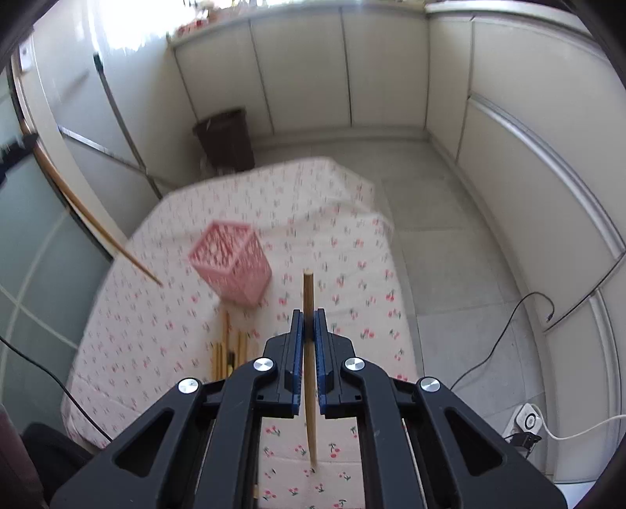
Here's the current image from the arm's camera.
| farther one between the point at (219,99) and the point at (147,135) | point at (219,99) |
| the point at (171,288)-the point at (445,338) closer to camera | point at (171,288) |
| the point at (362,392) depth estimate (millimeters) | 63 |
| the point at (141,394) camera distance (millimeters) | 262 |
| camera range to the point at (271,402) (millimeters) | 60 |
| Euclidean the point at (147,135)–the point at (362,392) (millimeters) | 1052 |
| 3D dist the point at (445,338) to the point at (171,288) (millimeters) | 616 |
